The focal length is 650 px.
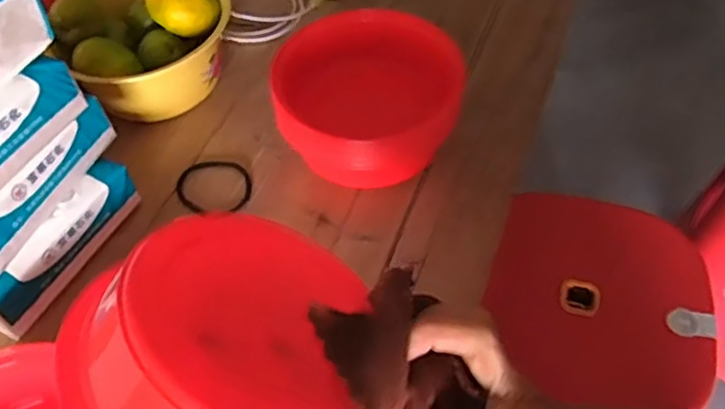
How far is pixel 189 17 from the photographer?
0.635 metres

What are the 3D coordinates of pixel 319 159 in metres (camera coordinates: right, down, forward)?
(-0.037, -0.038, 0.558)

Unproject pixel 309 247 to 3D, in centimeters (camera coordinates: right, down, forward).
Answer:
(-3.0, 2.4, 36.6)

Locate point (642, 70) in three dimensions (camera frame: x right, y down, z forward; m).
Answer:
(0.915, -0.440, 2.162)

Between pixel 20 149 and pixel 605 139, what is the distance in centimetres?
170.2

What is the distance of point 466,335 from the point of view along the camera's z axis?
32.4 centimetres

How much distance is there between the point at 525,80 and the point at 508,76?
2.1 cm

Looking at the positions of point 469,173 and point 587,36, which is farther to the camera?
point 587,36

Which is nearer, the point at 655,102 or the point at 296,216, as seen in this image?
the point at 296,216

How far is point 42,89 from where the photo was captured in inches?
18.34

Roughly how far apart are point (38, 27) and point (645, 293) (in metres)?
0.679

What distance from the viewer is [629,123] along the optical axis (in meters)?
2.014

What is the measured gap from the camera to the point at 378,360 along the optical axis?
12.45 inches

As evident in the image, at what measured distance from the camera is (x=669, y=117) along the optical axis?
6.833 ft

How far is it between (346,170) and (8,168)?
261 millimetres

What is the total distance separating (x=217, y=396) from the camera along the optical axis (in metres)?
0.266

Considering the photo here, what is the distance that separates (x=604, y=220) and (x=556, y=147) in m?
1.009

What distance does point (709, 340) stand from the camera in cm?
73.0

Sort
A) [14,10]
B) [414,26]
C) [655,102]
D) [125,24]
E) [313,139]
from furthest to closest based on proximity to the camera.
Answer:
1. [655,102]
2. [125,24]
3. [414,26]
4. [313,139]
5. [14,10]

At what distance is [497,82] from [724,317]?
25.39 inches

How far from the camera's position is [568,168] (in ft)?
5.841

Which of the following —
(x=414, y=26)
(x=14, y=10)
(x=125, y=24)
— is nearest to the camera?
(x=14, y=10)
